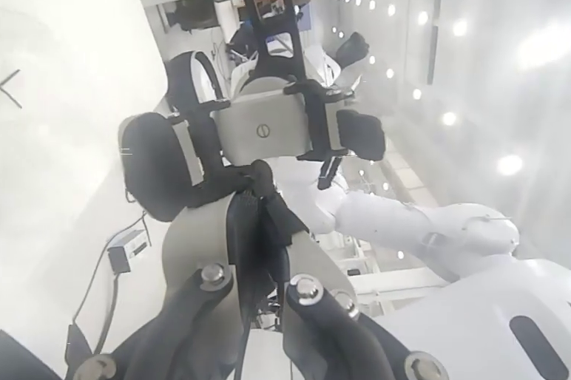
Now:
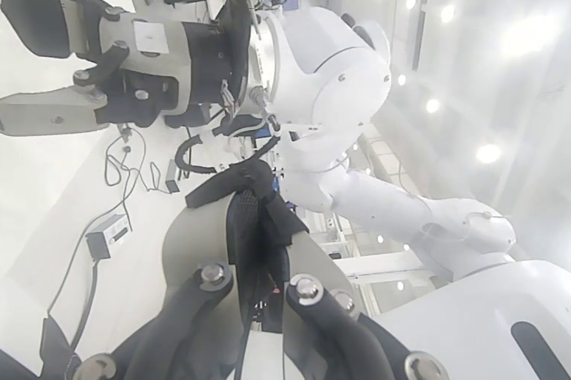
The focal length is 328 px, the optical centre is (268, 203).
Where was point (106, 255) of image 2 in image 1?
[126, 269]
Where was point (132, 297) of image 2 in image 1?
[151, 310]
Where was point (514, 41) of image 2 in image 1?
[529, 51]
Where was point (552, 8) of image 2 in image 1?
[567, 18]
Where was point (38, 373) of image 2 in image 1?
[63, 377]
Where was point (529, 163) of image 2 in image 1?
[553, 173]
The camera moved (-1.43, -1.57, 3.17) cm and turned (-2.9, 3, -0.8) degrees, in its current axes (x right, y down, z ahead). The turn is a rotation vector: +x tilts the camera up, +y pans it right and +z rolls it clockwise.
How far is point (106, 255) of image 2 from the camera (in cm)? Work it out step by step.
Match in image 1: (126, 269)
Lens distortion: small
Without the rotation = (126, 269) rotated by (2.9, -3, 0.8) degrees = (106, 251)
Disparity in y = 251 − 255 = -4 px, too small to triangulate
Depth ≈ 151.6 cm
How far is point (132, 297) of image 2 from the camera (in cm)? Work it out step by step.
Match in image 1: (151, 310)
Lens distortion: small
Without the rotation = (151, 310) rotated by (2.9, -3, 0.8) degrees = (132, 292)
Disparity in y = 292 − 297 = -5 px, too small to triangulate
Depth ≈ 179.2 cm
